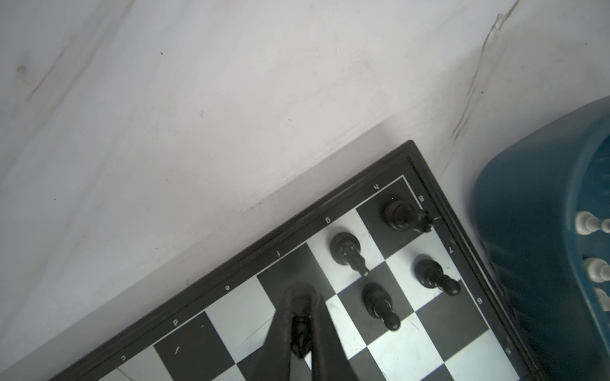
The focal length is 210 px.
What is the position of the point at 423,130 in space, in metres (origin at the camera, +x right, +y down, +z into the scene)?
(0.088, -0.037, 0.155)

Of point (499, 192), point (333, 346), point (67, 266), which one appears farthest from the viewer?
point (67, 266)

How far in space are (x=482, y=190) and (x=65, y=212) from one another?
0.913 feet

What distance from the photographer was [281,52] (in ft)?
0.50

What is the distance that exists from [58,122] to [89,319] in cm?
12.7

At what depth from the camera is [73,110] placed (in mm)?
145

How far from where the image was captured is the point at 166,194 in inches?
5.79

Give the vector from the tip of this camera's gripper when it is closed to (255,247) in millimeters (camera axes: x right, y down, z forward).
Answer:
(-27, -16, 34)

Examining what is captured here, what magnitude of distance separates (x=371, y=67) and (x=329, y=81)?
1.25 inches

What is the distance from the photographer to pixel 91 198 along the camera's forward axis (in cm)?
14.5

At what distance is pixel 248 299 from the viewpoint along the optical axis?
0.421 feet

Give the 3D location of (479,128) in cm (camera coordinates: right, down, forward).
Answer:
(13.0, -3.9, 15.6)

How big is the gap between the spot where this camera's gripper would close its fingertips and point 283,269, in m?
0.04

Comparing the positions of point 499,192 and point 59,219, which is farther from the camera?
point 59,219

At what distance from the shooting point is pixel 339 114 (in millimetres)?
152

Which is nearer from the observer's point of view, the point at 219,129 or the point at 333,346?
the point at 333,346

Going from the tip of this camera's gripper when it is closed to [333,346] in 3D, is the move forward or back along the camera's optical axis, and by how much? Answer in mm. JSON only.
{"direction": "back", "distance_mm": 29}

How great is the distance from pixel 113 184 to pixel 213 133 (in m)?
0.07

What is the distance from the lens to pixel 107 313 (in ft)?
0.47

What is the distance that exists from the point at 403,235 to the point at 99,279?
20.3 centimetres

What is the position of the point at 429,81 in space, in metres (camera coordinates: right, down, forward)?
(0.093, -0.070, 0.155)

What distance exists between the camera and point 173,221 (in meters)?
0.15

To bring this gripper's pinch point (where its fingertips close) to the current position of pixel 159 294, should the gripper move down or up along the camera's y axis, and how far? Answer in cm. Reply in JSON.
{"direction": "down", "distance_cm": 1.9}

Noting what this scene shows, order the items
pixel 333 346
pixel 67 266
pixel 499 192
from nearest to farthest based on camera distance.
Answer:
pixel 333 346 → pixel 499 192 → pixel 67 266

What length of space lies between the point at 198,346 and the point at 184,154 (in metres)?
0.11

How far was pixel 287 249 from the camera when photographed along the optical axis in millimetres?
129
